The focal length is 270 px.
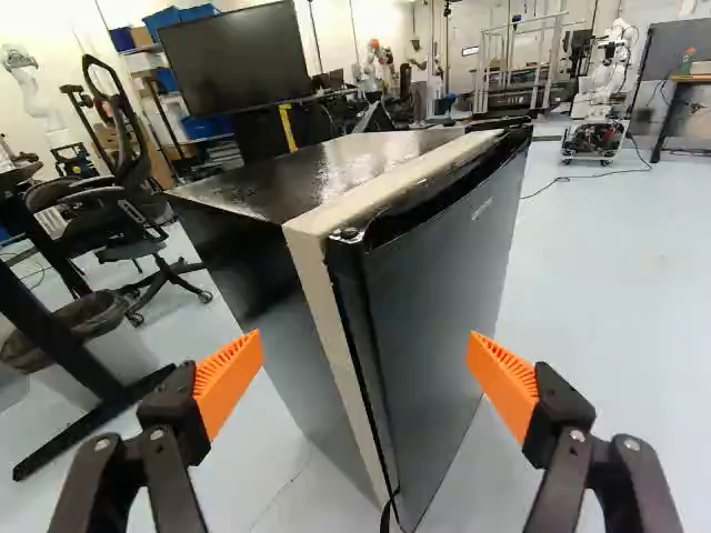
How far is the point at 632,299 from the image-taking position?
115.2 centimetres

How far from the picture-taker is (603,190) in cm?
211.6

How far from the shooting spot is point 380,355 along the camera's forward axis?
251 mm

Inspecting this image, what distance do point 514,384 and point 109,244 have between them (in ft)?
5.757

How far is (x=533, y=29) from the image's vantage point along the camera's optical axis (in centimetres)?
497.3

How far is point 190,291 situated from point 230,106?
2985 mm

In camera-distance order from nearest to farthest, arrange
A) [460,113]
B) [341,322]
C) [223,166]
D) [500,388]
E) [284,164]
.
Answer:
1. [500,388]
2. [341,322]
3. [284,164]
4. [223,166]
5. [460,113]

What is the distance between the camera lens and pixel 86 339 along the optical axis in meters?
0.877

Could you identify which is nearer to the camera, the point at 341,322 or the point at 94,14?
the point at 341,322

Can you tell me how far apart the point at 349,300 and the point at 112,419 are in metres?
1.308

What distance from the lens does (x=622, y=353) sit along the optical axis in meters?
0.940

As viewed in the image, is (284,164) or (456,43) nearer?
(284,164)

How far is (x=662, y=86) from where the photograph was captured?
2415 mm

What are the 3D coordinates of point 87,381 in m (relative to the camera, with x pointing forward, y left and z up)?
(0.894, 0.973, -0.359)

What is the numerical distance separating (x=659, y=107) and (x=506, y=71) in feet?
12.972

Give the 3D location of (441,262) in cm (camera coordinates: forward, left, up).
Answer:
(29.6, -8.4, 1.7)

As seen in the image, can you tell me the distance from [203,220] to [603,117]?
11.341 feet

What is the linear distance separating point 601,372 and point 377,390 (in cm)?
102.2

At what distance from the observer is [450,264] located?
0.319 metres

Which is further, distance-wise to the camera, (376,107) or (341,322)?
(376,107)

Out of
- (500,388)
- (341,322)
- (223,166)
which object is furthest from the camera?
(223,166)

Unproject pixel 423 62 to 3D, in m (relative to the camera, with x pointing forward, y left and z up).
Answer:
(7.437, -1.621, 6.129)

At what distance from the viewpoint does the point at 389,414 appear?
1.018ft
